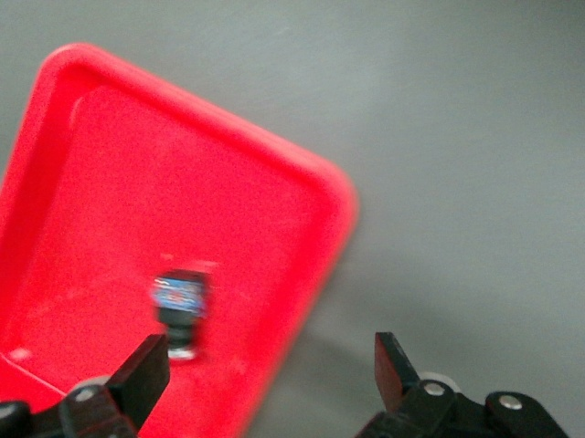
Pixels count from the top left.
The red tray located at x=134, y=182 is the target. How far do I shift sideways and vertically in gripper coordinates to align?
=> The gripper should go 127 mm left and 85 mm up.
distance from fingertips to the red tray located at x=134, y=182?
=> 211 mm away.
